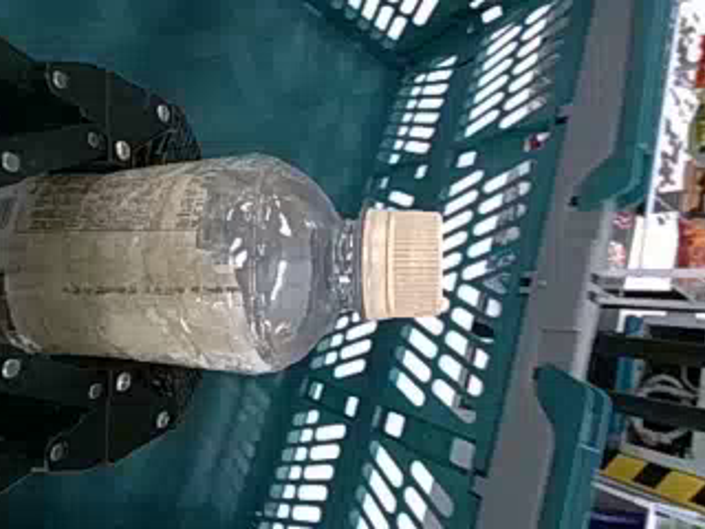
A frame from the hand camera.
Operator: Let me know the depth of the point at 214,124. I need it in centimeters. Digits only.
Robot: 35.6
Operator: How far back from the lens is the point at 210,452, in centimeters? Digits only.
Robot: 35.2
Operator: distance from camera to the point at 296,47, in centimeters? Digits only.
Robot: 39.2
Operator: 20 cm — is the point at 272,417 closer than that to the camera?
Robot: no
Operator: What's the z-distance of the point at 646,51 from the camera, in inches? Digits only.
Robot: 8.6
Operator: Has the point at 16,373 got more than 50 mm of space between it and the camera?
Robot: yes
